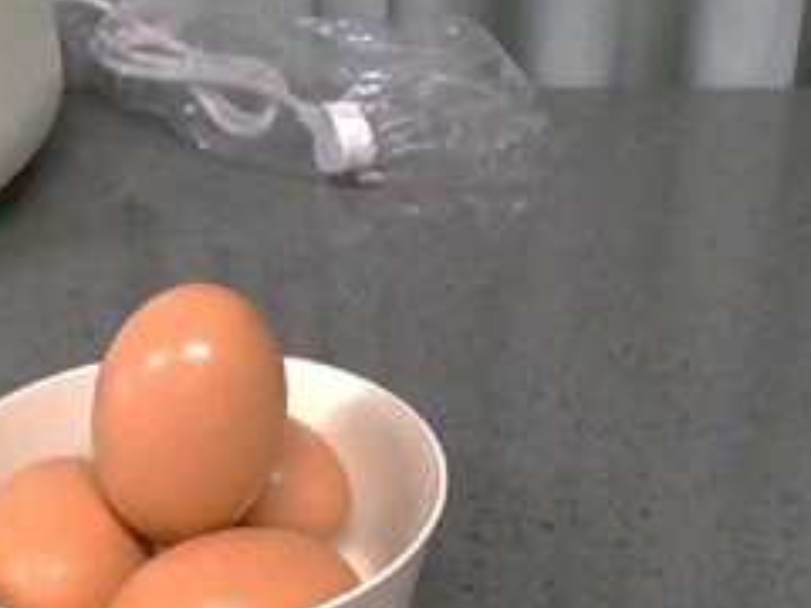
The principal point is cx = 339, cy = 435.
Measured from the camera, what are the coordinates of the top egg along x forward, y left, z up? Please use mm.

(280, 31, 12)

